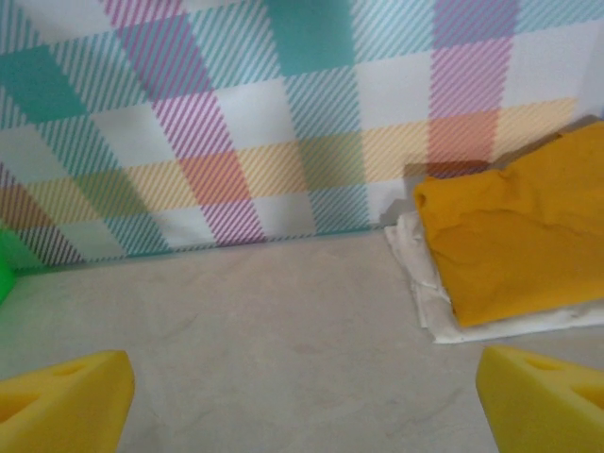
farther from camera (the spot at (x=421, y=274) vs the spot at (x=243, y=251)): spot at (x=243, y=251)
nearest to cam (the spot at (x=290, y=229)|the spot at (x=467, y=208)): spot at (x=467, y=208)
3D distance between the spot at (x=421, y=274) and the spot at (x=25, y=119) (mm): 568
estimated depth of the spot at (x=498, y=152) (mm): 512
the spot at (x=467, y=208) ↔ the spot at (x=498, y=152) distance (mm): 106
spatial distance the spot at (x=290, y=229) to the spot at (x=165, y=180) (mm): 210
